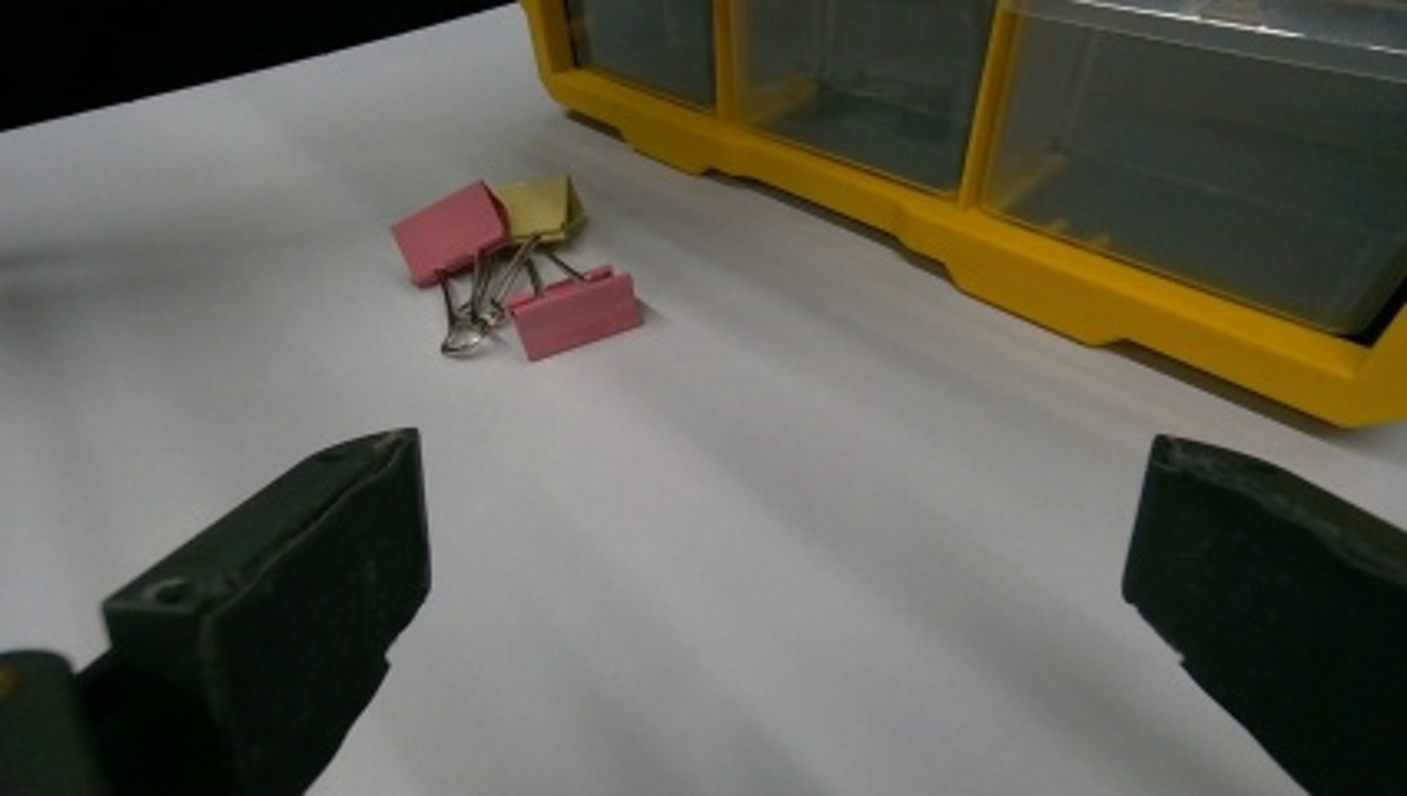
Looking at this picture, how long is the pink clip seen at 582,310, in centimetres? 4.1
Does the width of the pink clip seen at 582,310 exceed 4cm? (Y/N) N
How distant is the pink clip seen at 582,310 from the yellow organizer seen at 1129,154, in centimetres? 17.4
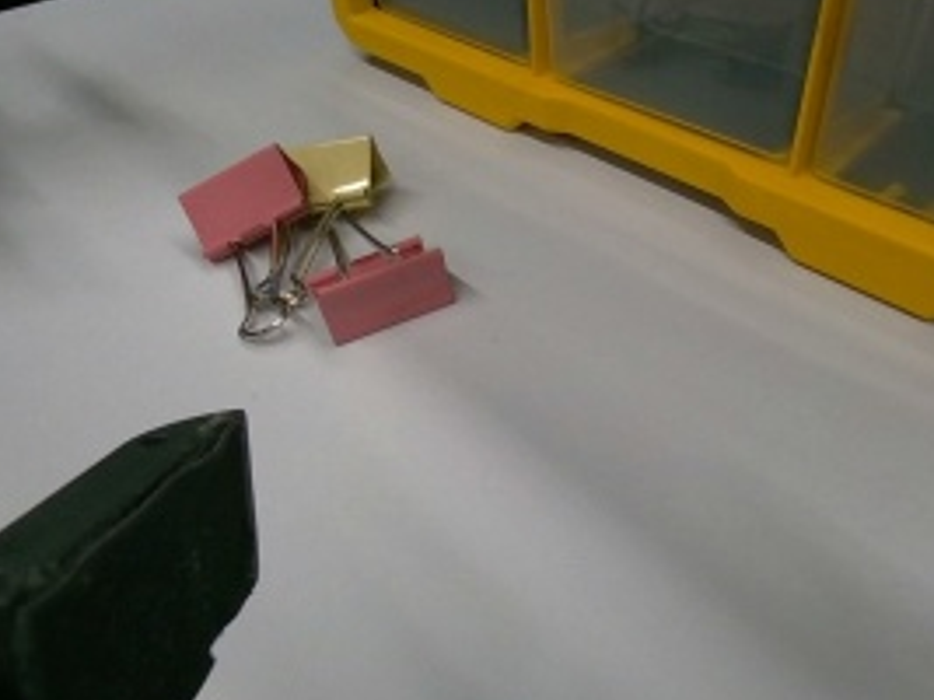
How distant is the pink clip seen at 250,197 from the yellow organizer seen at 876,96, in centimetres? 20.8
